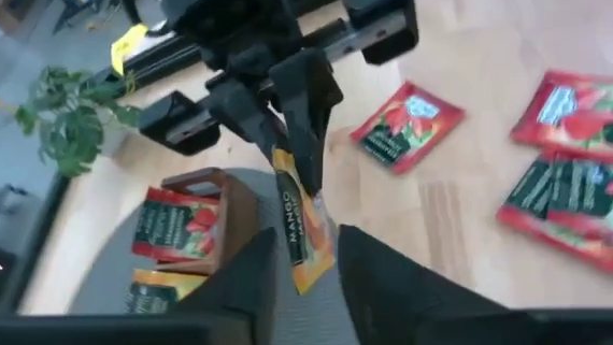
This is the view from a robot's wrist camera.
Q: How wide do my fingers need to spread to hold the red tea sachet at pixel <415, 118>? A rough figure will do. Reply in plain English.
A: Maybe 7 centimetres.
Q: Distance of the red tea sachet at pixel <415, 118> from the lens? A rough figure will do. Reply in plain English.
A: Estimated at 30 centimetres.
